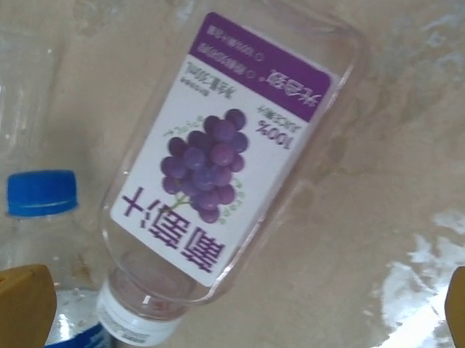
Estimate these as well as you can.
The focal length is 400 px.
Query: Suppose the wrist-camera picture is spun 180 degrees. Of the purple label at pixel x=284, y=79 or the blue cap at pixel x=43, y=192, which ends up closer to the image's bottom?
[A] the purple label
[B] the blue cap
Result: [A]
Query: Sweeping your gaze up the frame from its lower edge, which would you notice first, the purple label at pixel x=284, y=79 or the blue cap at pixel x=43, y=192?
[A] the purple label
[B] the blue cap
Result: [B]
Query: If the blue cap at pixel x=43, y=192 is the target, which direction of camera turn would worsen the aim, right or left?
[A] left
[B] right
Result: [B]
Query: Turn this photo 90° to the right: does the grape-label bottle at pixel x=264, y=69 end up above or below the blue-capped bottle at pixel x=47, y=237?
[A] above
[B] below
Result: [B]
Query: Does a band rising from the image's bottom edge touch the grape-label bottle at pixel x=264, y=69 before it touches the blue-capped bottle at pixel x=47, y=237?
[A] no
[B] yes
Result: [A]
Query: From the camera's view, which of the two is not the leftmost: the grape-label bottle at pixel x=264, y=69 or the blue-capped bottle at pixel x=47, y=237?
[A] the blue-capped bottle
[B] the grape-label bottle
Result: [B]
